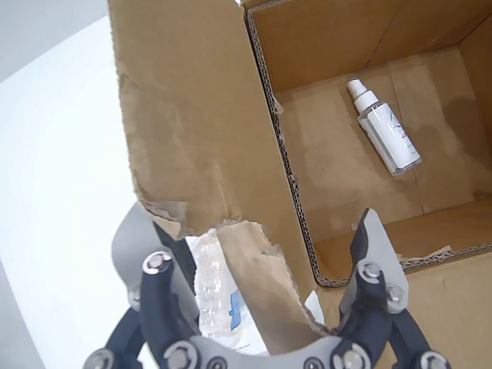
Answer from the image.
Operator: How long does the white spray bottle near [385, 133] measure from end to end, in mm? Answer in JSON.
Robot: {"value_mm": 152}
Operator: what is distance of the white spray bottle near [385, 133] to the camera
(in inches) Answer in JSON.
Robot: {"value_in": 12.1}
